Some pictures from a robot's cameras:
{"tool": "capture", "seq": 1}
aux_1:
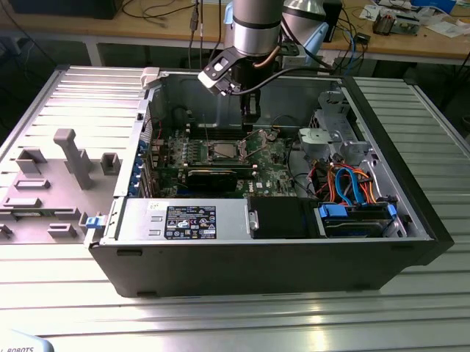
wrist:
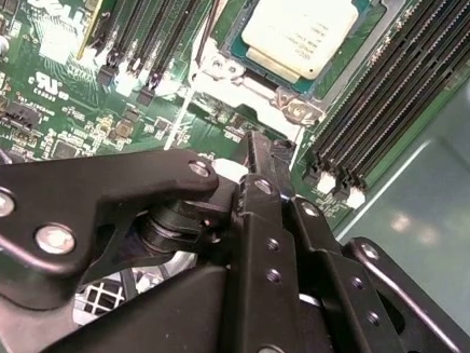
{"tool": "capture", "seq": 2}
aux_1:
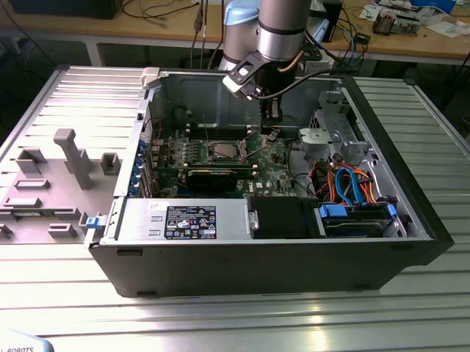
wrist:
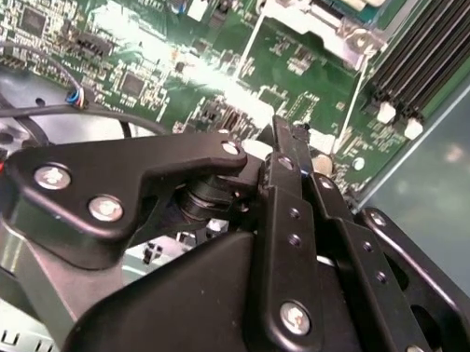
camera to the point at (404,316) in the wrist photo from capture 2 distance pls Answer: I'd estimate 76mm.
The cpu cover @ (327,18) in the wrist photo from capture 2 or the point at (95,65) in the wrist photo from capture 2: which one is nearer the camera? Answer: That would be the cpu cover @ (327,18) in the wrist photo from capture 2.
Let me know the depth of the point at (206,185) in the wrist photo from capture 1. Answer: The depth is 112mm.
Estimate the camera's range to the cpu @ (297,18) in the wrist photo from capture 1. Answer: About 192mm.
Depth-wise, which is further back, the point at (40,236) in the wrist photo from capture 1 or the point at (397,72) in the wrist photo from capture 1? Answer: The point at (397,72) in the wrist photo from capture 1 is the more distant one.
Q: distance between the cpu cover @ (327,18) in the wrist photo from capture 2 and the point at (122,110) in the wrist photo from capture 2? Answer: About 128mm.
